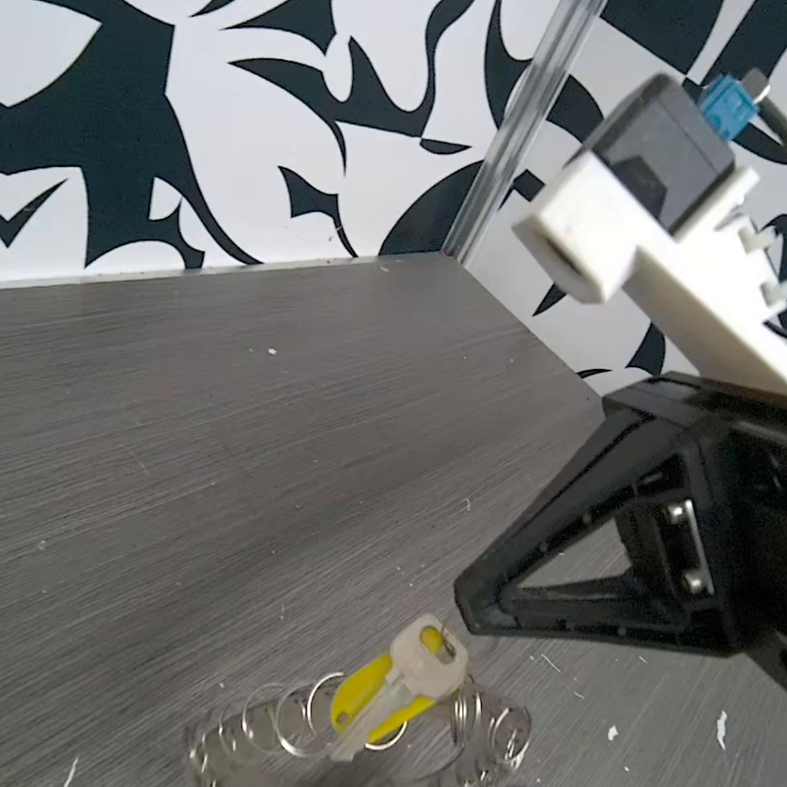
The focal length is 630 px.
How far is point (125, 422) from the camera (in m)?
0.435
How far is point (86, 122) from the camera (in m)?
0.470
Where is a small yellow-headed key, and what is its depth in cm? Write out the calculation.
Position in the image: (393, 688)
Opposite edges: (333, 726), (458, 640)
Apparent size = √((458 − 333)² + (726 − 640)²) = 152 px
Actual size ≈ 5.2 cm
Depth = focal length × actual size ÷ apparent size = 630 × 5.2 ÷ 152 = 21.6 cm
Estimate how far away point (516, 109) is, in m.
0.804
